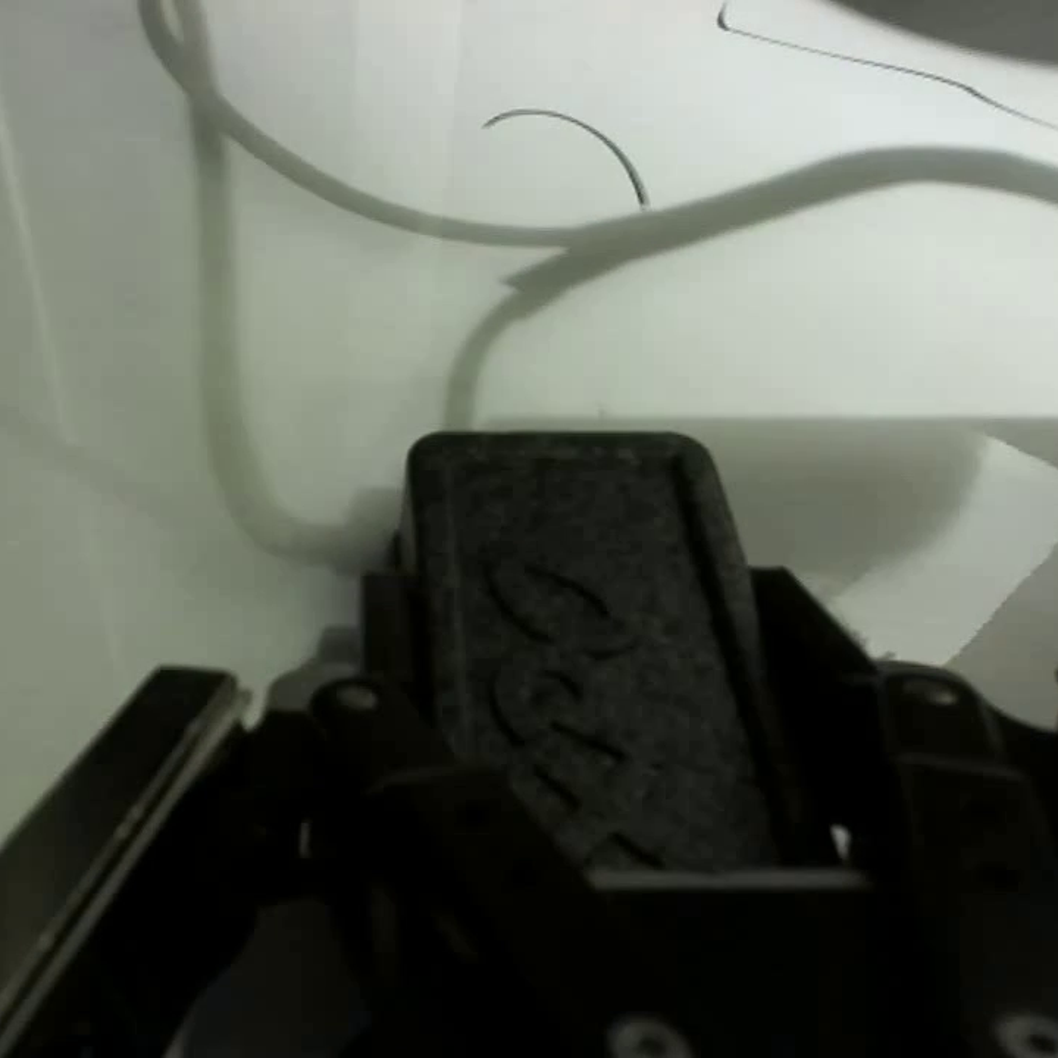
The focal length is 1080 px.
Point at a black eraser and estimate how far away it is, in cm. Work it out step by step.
Position in the image: (594, 663)
Edge pixels: (424, 665), (756, 636)
Span in the image = √((756 − 424)² + (665 − 636)²) = 333 px
Actual span ≈ 4.5 cm
Distance from the camera = focal length × actual span ÷ span in the image = 1080 × 4.5 ÷ 333 = 14.6 cm
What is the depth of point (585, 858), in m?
0.124
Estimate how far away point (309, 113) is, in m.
0.345
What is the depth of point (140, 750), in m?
0.109
